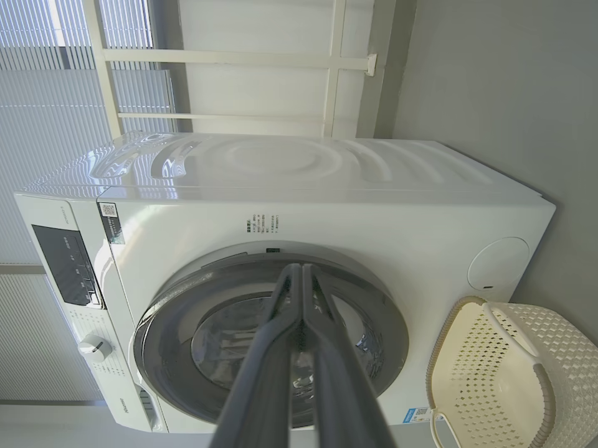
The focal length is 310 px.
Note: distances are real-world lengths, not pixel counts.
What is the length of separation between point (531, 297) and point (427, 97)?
0.626 metres

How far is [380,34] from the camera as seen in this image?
3.422 feet

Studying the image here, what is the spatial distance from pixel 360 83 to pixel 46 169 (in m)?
1.333

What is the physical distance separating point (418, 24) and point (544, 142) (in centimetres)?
66.7

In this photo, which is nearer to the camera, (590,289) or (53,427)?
(590,289)

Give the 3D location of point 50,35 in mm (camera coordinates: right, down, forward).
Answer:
(-892, -680, 1038)

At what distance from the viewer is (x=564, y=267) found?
1.544ft

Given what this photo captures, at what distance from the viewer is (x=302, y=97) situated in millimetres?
1097

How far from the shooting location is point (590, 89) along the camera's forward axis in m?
0.424

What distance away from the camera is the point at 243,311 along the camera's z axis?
1.652ft

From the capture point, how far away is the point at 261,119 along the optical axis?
1126mm

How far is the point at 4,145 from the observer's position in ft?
3.935

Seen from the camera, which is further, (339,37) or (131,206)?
(339,37)

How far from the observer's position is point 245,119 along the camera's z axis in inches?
44.18

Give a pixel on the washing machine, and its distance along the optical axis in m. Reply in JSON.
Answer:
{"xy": [329, 205], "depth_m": 0.417}

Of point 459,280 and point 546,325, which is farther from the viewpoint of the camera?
point 459,280

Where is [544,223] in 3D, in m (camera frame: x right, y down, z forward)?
(0.370, 0.000, 0.461)

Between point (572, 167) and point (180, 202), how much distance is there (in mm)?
573
